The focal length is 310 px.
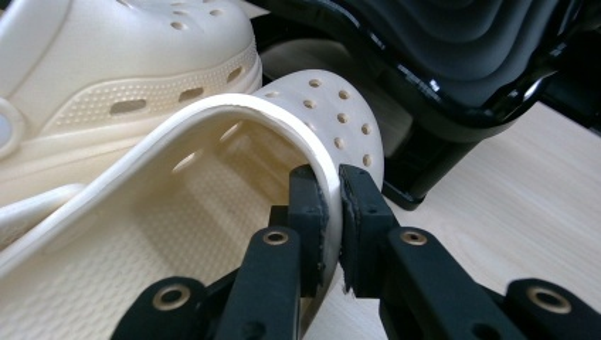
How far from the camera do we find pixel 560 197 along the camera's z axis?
1.112ft

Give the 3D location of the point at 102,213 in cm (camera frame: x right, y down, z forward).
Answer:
(-7.4, 1.6, 11.5)

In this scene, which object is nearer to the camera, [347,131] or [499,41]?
[347,131]

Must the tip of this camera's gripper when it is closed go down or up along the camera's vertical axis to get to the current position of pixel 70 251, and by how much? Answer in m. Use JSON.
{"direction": "down", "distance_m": 0.021}

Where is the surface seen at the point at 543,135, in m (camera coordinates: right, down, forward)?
(0.331, -0.048, 0.413)

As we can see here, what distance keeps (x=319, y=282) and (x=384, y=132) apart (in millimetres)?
260

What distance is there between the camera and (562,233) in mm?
304

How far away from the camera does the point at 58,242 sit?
0.331ft

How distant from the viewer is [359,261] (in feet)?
0.25

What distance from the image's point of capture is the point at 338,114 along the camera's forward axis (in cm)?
16.1

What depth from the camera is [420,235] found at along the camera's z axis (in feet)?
0.23

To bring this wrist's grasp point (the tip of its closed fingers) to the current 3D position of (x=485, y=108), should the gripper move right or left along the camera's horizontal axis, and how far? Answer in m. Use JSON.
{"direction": "right", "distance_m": 0.106}

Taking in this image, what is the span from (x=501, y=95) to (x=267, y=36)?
25.4cm

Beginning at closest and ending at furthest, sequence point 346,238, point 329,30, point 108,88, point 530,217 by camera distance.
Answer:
point 346,238, point 108,88, point 329,30, point 530,217

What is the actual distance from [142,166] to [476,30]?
23.8 centimetres

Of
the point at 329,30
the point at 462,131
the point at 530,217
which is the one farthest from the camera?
the point at 530,217

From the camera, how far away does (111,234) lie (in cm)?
12.7

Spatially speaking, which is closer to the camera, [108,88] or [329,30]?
[108,88]

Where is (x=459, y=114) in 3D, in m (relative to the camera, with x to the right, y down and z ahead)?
(0.098, -0.035, 0.186)

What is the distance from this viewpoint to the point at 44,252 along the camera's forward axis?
0.324ft

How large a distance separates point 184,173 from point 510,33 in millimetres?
244

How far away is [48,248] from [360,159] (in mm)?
128

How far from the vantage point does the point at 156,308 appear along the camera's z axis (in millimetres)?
54

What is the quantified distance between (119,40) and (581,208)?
450 mm

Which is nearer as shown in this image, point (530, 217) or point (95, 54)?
point (95, 54)

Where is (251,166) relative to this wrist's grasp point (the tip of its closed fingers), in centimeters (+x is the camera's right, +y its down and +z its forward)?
(-3.6, -1.1, 6.3)

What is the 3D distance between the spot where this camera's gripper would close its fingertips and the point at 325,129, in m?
0.04
